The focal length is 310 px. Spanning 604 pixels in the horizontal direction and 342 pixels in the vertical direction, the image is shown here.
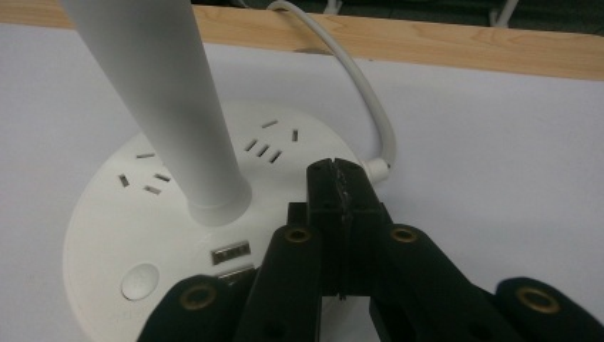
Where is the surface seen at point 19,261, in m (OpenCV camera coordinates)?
(-0.125, 0.040, 0.137)

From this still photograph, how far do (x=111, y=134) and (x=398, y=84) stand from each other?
180 millimetres

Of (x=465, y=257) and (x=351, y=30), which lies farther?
(x=351, y=30)

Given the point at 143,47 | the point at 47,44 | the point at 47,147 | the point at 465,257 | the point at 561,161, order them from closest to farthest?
the point at 143,47, the point at 465,257, the point at 561,161, the point at 47,147, the point at 47,44

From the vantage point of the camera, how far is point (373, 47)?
0.261 metres

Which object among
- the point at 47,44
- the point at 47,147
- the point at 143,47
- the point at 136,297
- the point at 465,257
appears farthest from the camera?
the point at 47,44

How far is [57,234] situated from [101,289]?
6.7 centimetres

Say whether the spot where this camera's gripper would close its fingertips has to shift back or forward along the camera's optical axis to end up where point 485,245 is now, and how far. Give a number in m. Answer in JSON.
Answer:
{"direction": "forward", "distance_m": 0.021}

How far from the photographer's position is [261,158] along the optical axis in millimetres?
129

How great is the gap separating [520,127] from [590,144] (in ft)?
0.111

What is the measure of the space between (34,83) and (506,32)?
377mm

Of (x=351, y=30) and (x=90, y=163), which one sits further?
(x=351, y=30)

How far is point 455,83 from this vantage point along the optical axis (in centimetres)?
19.9

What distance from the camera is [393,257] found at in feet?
0.214

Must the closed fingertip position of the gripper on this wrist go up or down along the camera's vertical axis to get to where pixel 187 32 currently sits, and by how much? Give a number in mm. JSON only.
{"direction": "up", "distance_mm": 37}

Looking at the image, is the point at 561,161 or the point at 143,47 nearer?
the point at 143,47

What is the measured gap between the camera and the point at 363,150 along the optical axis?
0.553 ft

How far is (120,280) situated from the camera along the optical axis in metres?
0.101

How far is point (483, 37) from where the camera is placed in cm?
26.5

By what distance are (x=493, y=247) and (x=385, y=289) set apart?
0.299 ft

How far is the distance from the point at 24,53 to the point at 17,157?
0.119m

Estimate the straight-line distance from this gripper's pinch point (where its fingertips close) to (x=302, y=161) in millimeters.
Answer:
22

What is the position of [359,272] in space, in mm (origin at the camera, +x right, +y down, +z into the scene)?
(15, 25, 77)

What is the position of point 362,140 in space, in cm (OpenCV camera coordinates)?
(3.5, -1.8, 17.3)

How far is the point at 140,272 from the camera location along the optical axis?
4.03 inches

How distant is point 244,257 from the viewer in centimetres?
10.4

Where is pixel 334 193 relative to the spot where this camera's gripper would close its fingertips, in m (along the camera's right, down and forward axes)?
(0.000, -0.002, -0.029)
